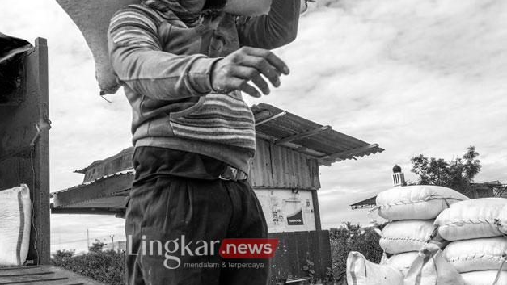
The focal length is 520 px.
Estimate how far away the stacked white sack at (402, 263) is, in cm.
532.4
